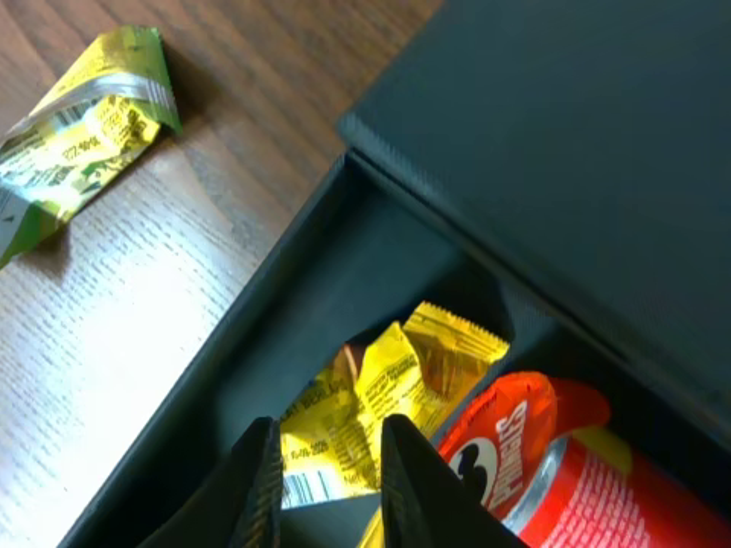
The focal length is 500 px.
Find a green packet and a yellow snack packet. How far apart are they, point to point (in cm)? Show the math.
Green packet: at (73, 143), depth ≈ 16.8 cm
Yellow snack packet: at (428, 358), depth ≈ 16.0 cm
Offset in the image plane ≈ 13.9 cm
Depth offset = 16.8 - 16.0 = 0.8 cm
Distance = √(offset in the image plane² + depth offset²) = √(13.9² + 0.8²) = 13.9 cm
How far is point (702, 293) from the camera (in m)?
0.106
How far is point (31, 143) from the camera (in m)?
0.167
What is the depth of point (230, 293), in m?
0.199
